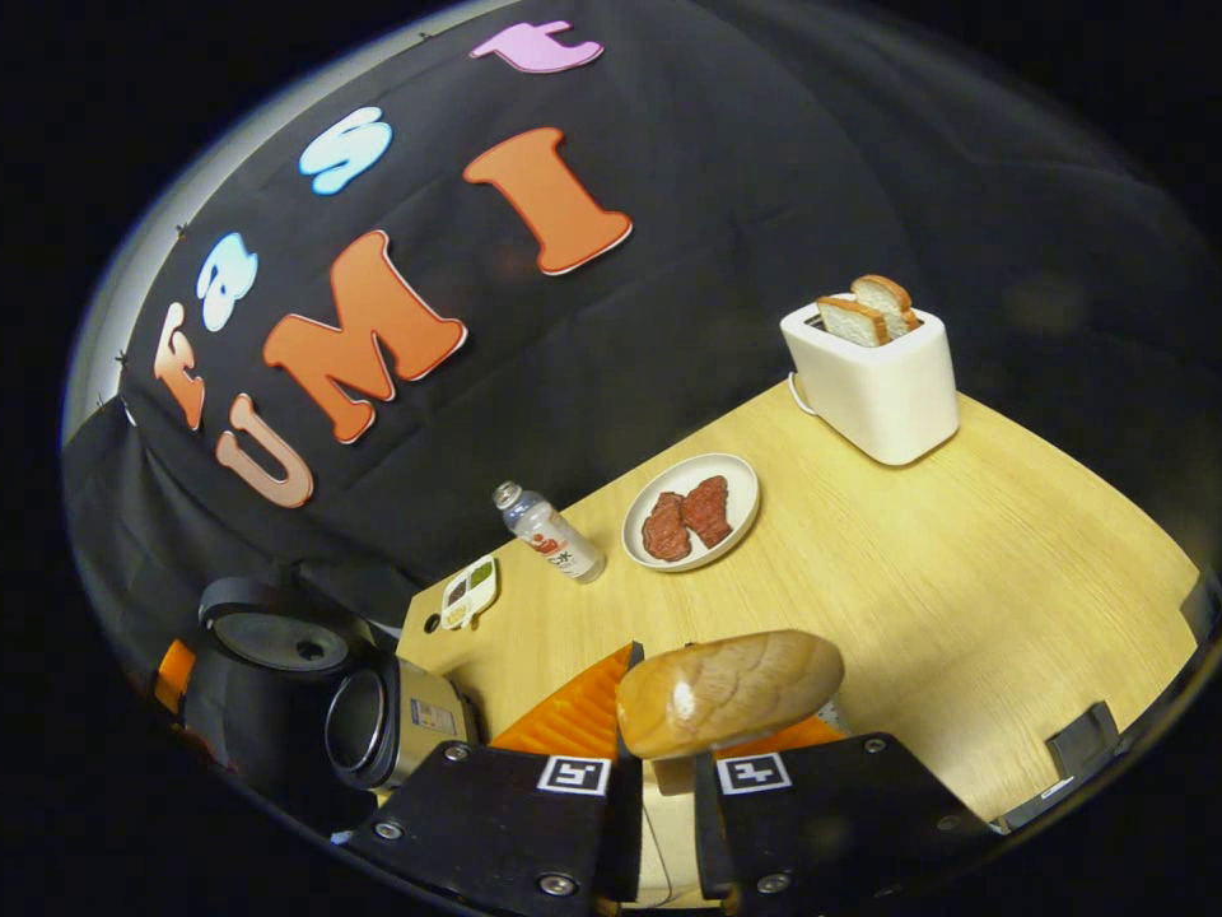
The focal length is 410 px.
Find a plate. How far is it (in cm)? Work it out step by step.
Location: (714, 462)
Edges: (625, 551), (756, 478)
Apparent size = sqrt((756 - 625)^2 + (551 - 478)^2) = 150 px
Physical size ≈ 20.7 cm
Distance from the camera = focal length * physical size / apparent size = 410 * 20.7 / 150 = 56.6 cm
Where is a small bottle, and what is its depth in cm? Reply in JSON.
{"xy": [533, 520], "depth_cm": 49.3}
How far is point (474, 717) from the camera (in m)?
0.412
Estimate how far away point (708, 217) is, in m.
0.545
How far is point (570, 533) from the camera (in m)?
0.528
